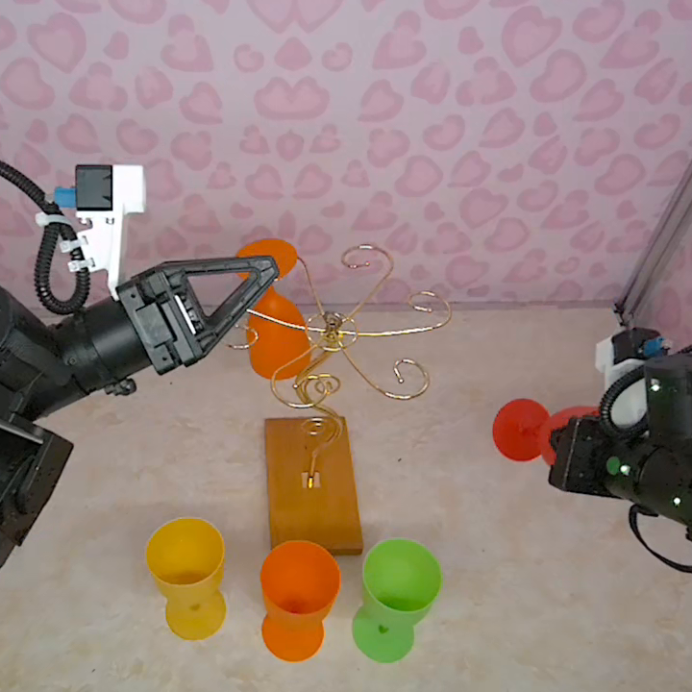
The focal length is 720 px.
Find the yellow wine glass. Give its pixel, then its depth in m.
(186, 557), 0.836 m
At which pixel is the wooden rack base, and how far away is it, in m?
(311, 499), 0.990 m
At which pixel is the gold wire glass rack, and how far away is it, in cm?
(338, 331), 76.8 cm
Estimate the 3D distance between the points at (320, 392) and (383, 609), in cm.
25.0
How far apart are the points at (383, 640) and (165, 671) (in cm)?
26.5
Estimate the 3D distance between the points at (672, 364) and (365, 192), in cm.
64.3
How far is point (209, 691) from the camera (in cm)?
84.4
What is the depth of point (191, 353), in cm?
46.2
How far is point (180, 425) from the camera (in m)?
1.08
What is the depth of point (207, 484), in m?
1.02
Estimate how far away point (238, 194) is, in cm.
109.1
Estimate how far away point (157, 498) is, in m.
1.00
